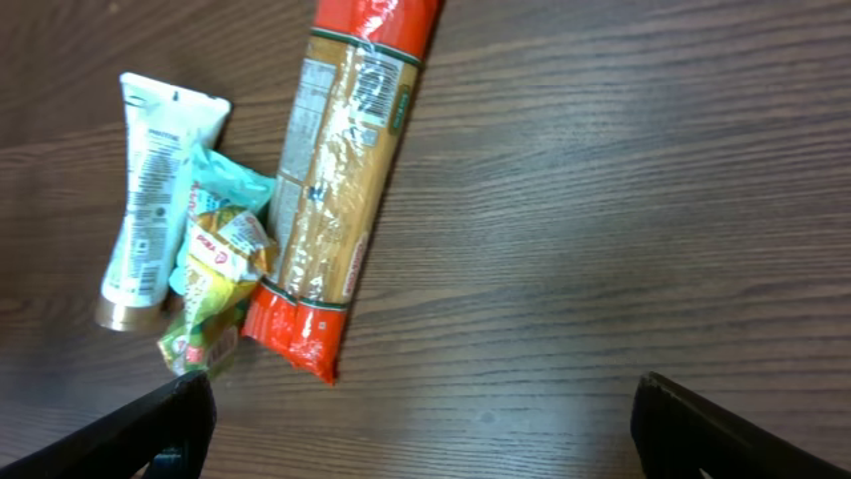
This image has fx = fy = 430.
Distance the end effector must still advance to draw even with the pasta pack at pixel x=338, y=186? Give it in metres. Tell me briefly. Still 0.210 meters.
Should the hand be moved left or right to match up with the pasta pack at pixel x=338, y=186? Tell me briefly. Left, as far as I can tell.
